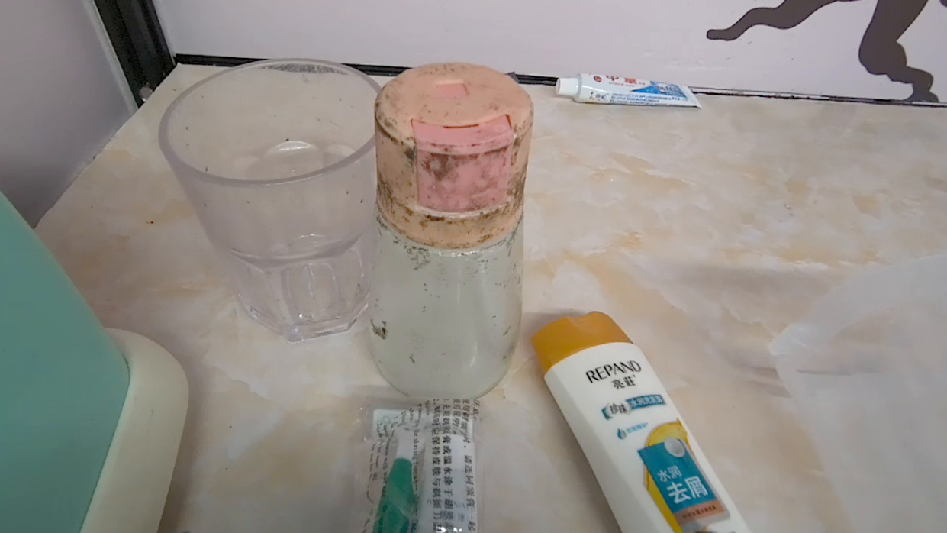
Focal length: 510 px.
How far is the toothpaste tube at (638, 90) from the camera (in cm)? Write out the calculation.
Real span ≈ 10.5 cm
Opposite edges: (556, 86), (693, 94)
Span in the image = sqrt((693 - 556)^2 + (94 - 86)^2) = 137 px
Depth = focal length * real span / span in the image = 510 * 10.5 / 137 = 39.1 cm
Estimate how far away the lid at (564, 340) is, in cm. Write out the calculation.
Real span ≈ 3.6 cm
Opposite edges: (535, 351), (615, 323)
Span in the image = sqrt((615 - 535)^2 + (351 - 323)^2) = 85 px
Depth = focal length * real span / span in the image = 510 * 3.6 / 85 = 21.6 cm
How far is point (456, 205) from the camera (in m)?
0.144
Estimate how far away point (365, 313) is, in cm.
23.7
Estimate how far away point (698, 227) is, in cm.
29.3
